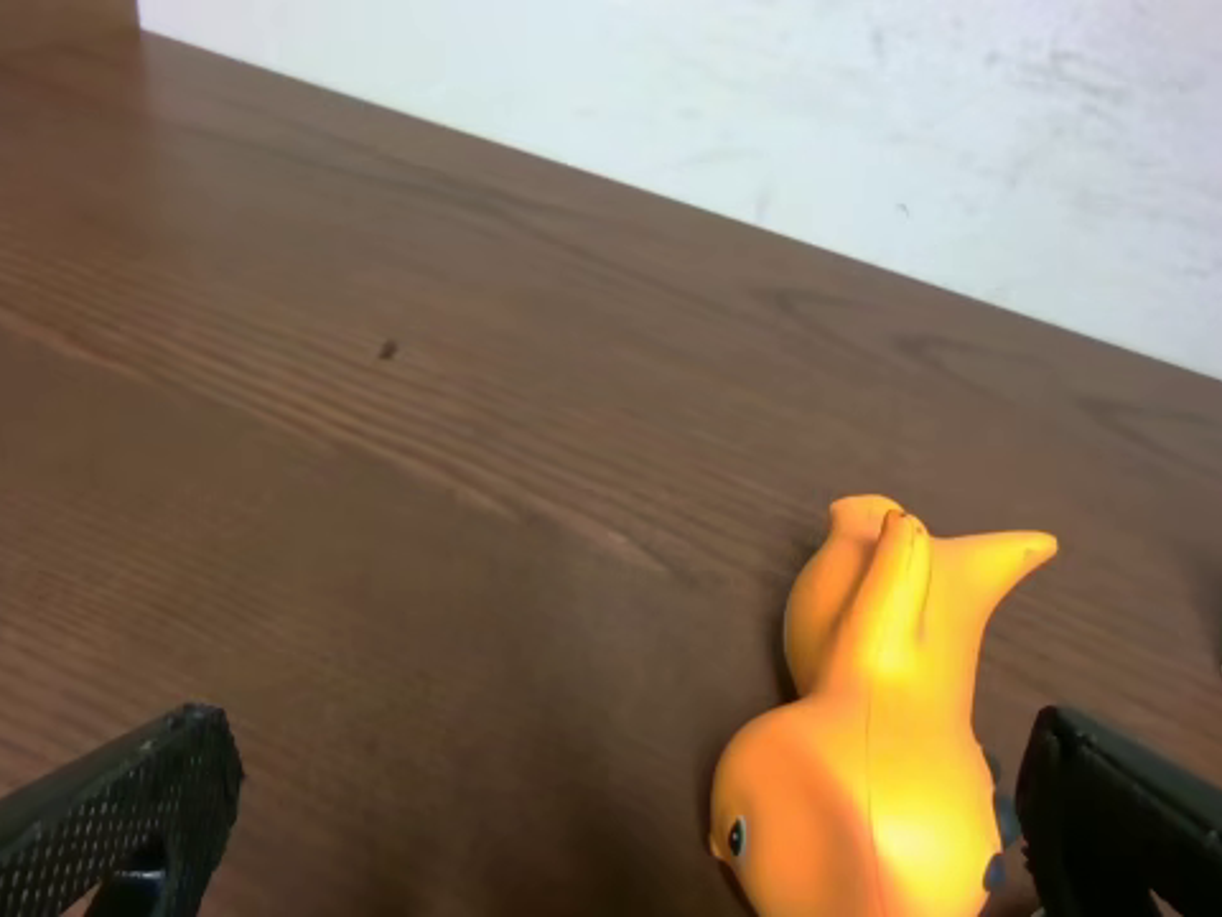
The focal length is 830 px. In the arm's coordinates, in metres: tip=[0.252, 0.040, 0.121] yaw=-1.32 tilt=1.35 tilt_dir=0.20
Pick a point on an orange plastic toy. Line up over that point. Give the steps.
Orange plastic toy: at (854, 829)
Where the gripper would land: below the image
Offset right in the image ~ 0.074 m
Offset up in the image ~ 0.038 m
Image right, in the arm's axes = (cos(yaw), sin(yaw)) = (cos(-1.32), sin(-1.32)) = (0.248, -0.969)
Image up, in the arm's axes = (-sin(yaw), cos(yaw)) = (0.969, 0.248)
Move = offset right * image right + offset up * image up = 0.074 * (0.248, -0.969) + 0.038 * (0.969, 0.248) = (0.055, -0.062) m
Target = tip + move = (0.252, 0.040) + (0.055, -0.062) = (0.307, -0.022) m
Length of the move = sqrt(0.055**2 + (-0.062)**2) = 0.083 m
Already lined up (within 0.02 m)? 0.083 >= 0.02, so no
